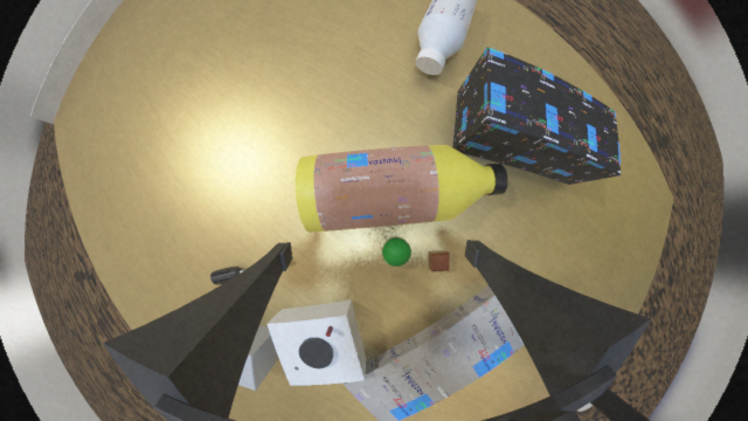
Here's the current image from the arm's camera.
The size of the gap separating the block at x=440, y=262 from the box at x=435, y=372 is 4.9 centimeters.
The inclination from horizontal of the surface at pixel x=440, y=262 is 1 deg.
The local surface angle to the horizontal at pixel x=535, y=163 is 90 deg.
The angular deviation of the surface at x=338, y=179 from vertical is 81 deg.
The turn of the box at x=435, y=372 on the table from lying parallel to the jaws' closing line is 32 deg.
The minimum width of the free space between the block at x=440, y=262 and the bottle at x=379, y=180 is 3.4 centimeters.
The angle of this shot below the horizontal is 88 deg.
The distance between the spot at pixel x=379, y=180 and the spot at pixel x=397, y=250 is 7.2 centimeters.
